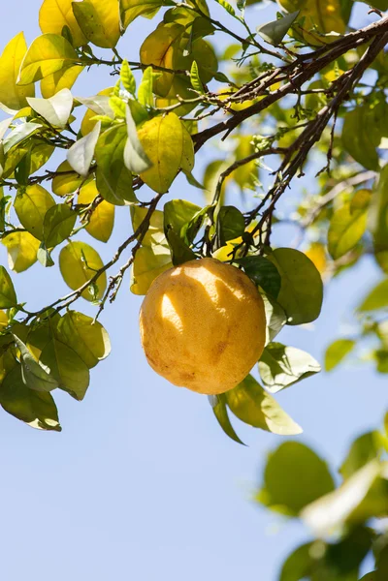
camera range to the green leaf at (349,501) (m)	0.75
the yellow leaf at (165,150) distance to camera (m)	1.12
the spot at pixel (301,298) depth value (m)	1.25
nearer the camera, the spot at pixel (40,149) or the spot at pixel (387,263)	spot at pixel (387,263)
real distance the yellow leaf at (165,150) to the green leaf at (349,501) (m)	0.47
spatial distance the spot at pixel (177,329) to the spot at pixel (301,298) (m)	0.19
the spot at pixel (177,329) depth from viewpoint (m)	1.12
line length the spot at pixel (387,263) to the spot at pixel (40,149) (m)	0.51
